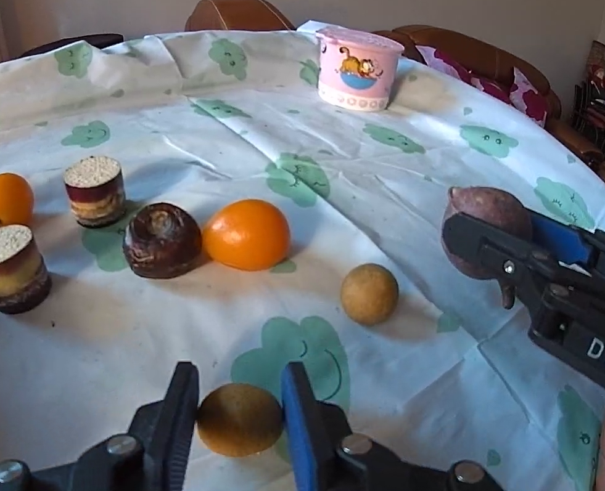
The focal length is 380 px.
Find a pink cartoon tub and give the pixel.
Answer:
[358, 68]

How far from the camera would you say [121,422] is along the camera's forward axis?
0.108m

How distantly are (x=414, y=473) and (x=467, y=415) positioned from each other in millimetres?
78

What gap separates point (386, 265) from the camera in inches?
7.67

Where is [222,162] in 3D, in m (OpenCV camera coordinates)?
(-0.055, -0.059, 0.257)

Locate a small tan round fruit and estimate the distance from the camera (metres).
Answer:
(241, 428), 0.100 metres

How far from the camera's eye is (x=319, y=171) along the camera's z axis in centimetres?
26.3

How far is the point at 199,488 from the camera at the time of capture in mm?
97

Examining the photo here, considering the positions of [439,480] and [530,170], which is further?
[530,170]

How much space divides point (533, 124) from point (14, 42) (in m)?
2.588

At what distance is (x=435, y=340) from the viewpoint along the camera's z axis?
0.163m

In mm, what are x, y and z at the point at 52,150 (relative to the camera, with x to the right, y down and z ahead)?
(-199, -83, 251)

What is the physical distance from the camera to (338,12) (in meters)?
2.251

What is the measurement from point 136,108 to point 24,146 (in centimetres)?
11.8

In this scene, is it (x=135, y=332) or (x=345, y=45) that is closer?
(x=135, y=332)

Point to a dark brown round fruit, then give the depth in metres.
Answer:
(162, 240), 0.157 metres

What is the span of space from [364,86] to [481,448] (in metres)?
0.371

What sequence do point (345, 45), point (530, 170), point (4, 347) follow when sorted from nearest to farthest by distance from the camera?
1. point (4, 347)
2. point (530, 170)
3. point (345, 45)

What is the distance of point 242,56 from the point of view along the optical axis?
406 millimetres

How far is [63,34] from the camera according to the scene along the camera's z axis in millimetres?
1764
